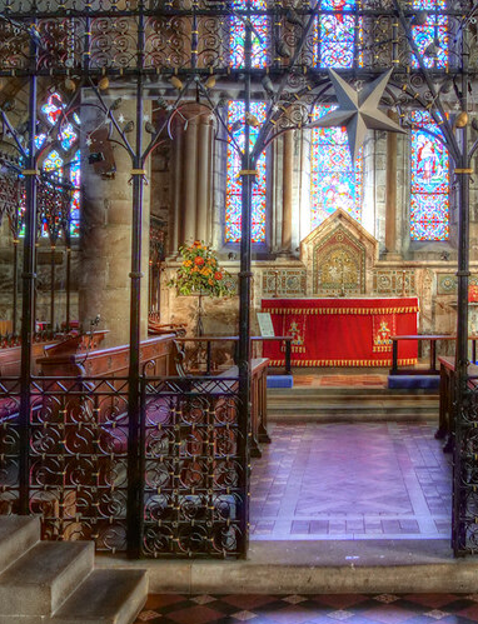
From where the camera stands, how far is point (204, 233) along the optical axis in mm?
13978

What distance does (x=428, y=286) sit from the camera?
44.7 feet

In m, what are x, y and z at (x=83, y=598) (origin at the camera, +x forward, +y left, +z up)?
(3.85, 0.75, -1.38)

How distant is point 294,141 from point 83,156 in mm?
6842

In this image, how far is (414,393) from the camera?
9792 mm

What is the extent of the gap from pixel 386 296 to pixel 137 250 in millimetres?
9405

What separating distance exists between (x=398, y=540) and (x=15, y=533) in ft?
6.96

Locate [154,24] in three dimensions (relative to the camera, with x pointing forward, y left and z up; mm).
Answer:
(5155, 553, 1896)

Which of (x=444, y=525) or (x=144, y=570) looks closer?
(x=144, y=570)

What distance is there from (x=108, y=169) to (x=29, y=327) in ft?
13.0

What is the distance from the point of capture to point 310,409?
9311 mm

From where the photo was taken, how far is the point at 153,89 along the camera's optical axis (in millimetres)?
4648

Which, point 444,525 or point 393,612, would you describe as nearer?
point 393,612

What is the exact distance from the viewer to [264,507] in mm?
5525

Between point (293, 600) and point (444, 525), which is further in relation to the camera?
point (444, 525)

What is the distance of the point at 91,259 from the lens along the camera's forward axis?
8.53 meters

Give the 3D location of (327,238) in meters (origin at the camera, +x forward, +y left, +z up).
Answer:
(13.86, -1.58, 1.32)

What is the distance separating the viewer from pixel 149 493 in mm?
4377

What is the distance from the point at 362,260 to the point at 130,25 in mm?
6622

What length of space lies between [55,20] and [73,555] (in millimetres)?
3101

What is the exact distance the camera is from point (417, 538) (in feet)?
15.1
